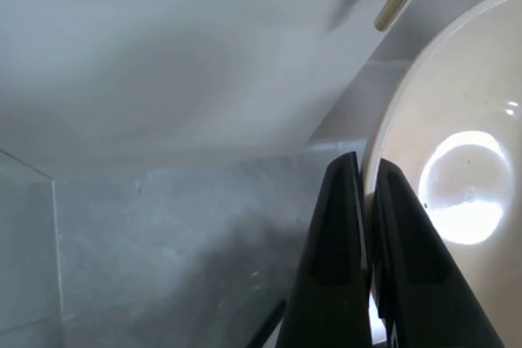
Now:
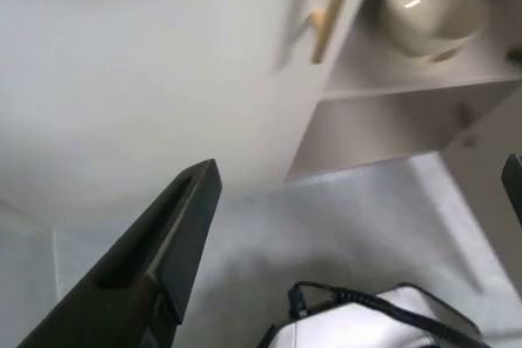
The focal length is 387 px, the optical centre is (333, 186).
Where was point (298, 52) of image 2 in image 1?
[355, 14]
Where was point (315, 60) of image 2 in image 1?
[380, 26]
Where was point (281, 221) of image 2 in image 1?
[292, 188]
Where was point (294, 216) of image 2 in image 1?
[306, 185]
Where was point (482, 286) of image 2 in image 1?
hidden
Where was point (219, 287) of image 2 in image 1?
[224, 251]
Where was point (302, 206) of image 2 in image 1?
[315, 174]
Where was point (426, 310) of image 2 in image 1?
hidden
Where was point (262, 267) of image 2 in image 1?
[270, 234]
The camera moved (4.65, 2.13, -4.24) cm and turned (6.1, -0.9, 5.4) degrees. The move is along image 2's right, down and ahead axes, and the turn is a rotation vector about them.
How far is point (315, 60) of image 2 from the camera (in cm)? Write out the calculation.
Same point in image 1: (380, 26)
Lens distortion: small
Without the rotation = (380, 26) rotated by (-6.1, 0.9, -5.4) degrees = (371, 68)
Parallax in x = 371 - 315 = 56 px
Pixels from centre = 371 - 333 = 38 px
Depth = (focal length * move right - pixels from centre * move ahead) / parallax = (387 * 4.65 - 38 * (-4.24)) / 56 = (1799.55 - (-161.12)) / 56 = 1960.67 / 56 = 35.0 cm
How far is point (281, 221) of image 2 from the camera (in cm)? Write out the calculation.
Same point in image 1: (292, 188)
Lens distortion: small
Without the rotation = (292, 188) rotated by (-6.1, 0.9, -5.4) degrees = (300, 233)
Parallax in x = 300 - 281 = 19 px
Pixels from centre = 300 - 333 = -33 px
Depth = (focal length * move right - pixels from centre * move ahead) / parallax = (387 * 4.65 - (-33) * (-4.24)) / 19 = (1799.55 - 139.92) / 19 = 1659.63 / 19 = 87.3 cm
